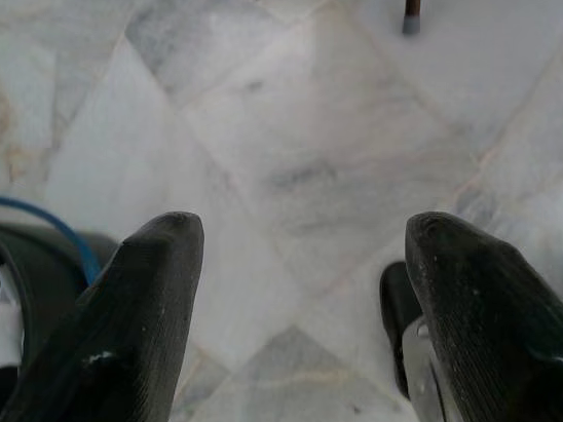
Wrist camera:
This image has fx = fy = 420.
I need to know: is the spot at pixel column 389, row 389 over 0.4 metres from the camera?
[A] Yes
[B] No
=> A
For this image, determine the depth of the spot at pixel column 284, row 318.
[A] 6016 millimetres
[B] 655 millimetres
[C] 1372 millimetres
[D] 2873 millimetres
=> B
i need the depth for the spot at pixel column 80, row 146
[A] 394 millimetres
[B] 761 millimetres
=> B
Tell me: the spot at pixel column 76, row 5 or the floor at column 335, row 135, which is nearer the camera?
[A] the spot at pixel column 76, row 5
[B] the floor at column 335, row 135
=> B
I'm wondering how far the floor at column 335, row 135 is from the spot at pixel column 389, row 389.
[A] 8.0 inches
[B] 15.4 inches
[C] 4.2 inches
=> B
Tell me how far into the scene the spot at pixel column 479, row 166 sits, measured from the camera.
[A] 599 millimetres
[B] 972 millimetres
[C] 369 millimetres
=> A
